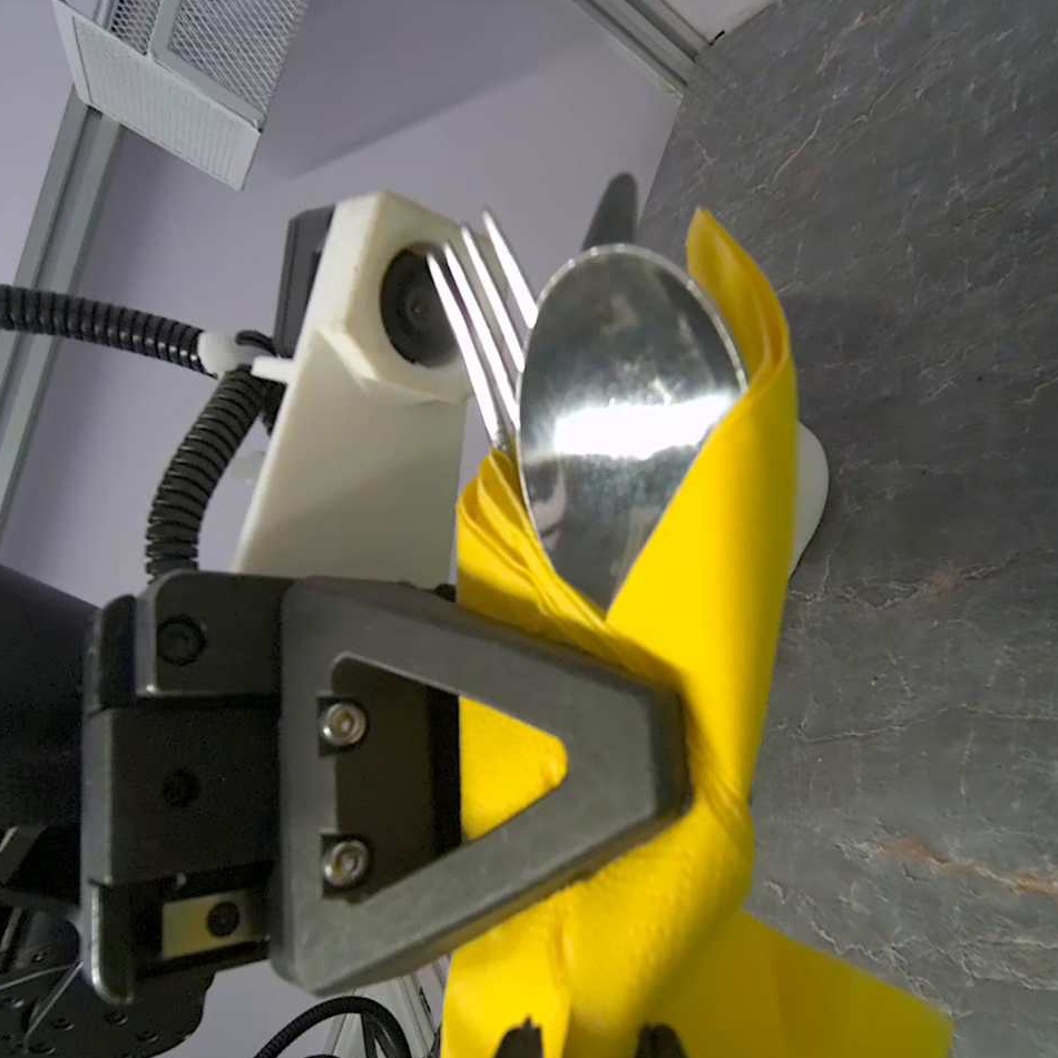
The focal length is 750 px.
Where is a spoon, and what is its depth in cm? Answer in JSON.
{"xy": [636, 365], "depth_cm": 9.4}
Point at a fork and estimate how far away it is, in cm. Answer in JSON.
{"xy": [480, 282], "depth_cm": 15.0}
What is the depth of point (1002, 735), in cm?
26.5
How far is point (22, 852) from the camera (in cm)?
18.4
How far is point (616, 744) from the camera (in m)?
0.091
